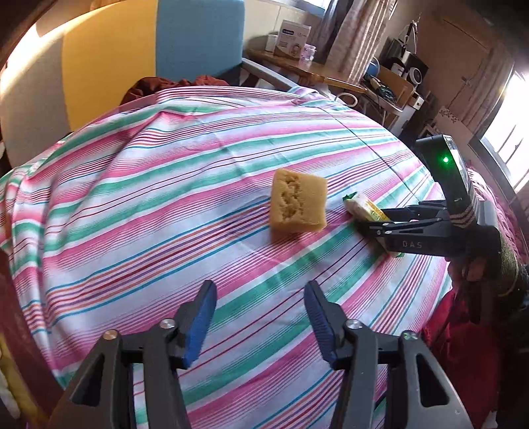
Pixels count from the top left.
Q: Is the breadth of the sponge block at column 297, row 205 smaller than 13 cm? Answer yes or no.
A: yes
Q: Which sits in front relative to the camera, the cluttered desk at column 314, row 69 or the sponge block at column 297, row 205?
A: The cluttered desk at column 314, row 69 and the sponge block at column 297, row 205 differ in depth, and the closer of them is the sponge block.
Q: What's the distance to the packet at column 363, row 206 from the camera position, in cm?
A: Along the camera's viewing axis, the packet at column 363, row 206 is 22.1 cm out.
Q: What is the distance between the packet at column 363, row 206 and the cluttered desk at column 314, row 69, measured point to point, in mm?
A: distance from the packet at column 363, row 206 to the cluttered desk at column 314, row 69 is roughly 930 mm
